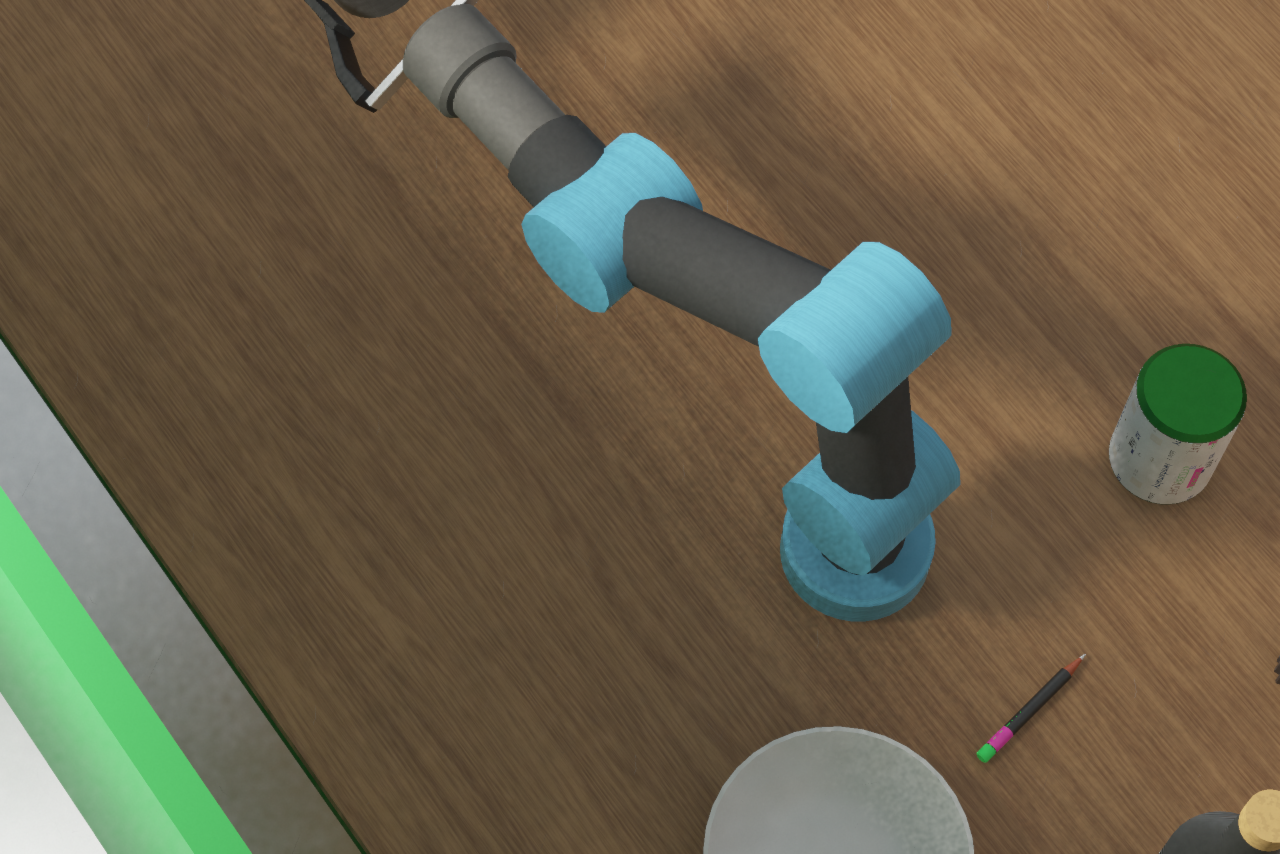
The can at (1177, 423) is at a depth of 1.77 meters.
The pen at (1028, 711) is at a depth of 1.79 meters.
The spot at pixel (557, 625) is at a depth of 1.82 meters.
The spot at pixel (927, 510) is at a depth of 1.73 meters.
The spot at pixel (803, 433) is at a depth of 1.88 meters.
